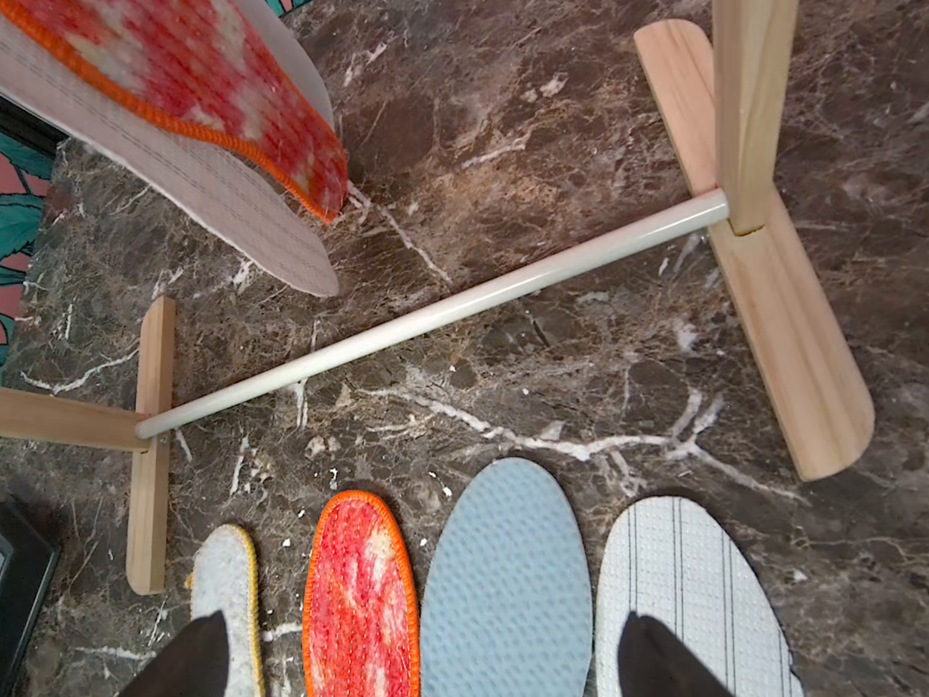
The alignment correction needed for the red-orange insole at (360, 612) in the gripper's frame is 3.3 cm to the left and 15.9 cm down.
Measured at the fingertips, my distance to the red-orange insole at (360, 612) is 20.7 cm.
